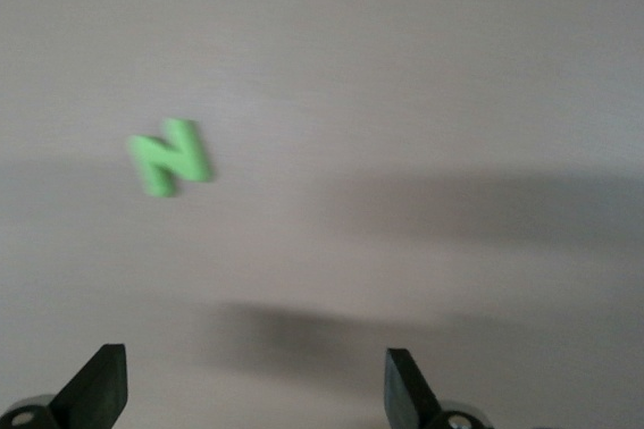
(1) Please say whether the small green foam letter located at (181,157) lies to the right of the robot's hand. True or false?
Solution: false
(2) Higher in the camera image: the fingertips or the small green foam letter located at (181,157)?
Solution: In the camera image, the small green foam letter located at (181,157) appears higher than the fingertips.
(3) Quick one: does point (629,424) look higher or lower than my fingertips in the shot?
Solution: In the shot, point (629,424) appears lower than the fingertips.
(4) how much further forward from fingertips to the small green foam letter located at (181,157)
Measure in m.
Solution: In the gripper's forward direction, the gap from the tips to the small green foam letter located at (181,157) measures 0.054 m.
